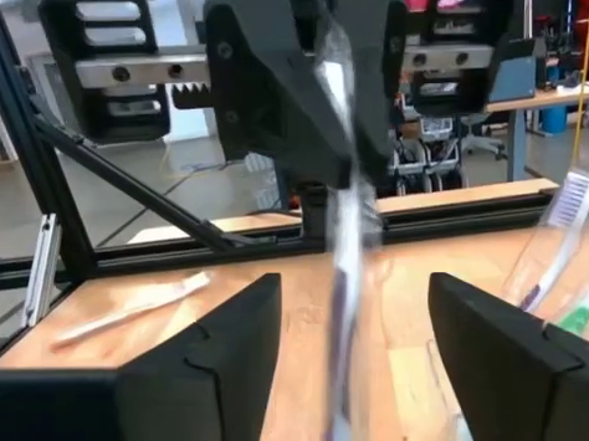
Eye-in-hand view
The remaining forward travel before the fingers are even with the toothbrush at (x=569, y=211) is 10.4 centimetres.
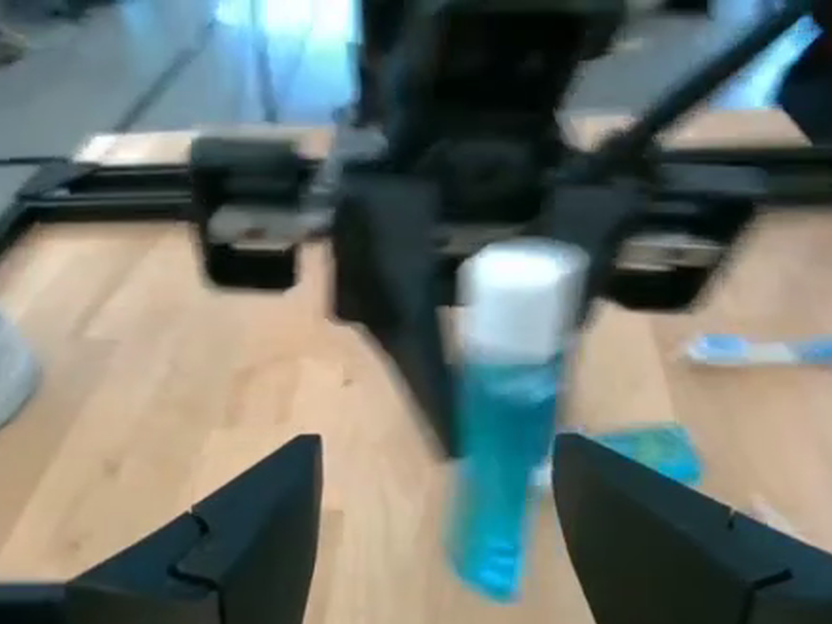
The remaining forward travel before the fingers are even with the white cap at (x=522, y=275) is 3.4 centimetres.
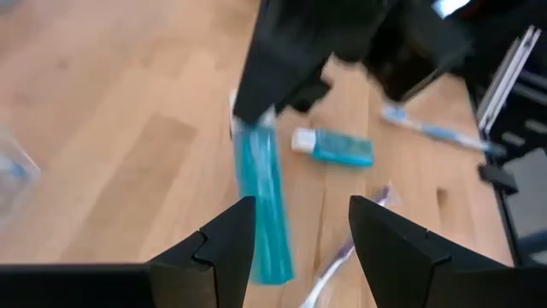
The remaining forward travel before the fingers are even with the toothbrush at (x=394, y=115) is 26.7 centimetres.
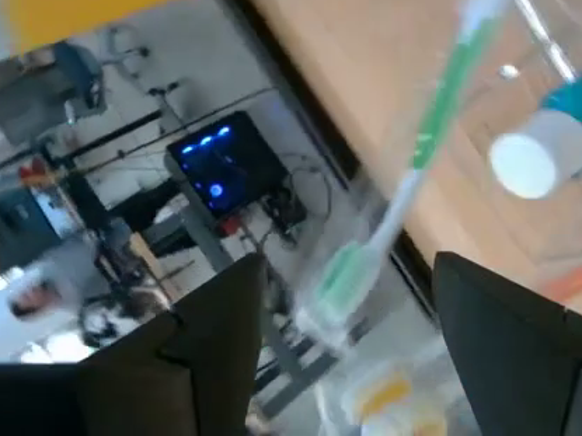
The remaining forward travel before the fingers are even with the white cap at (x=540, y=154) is 2.6 centimetres.
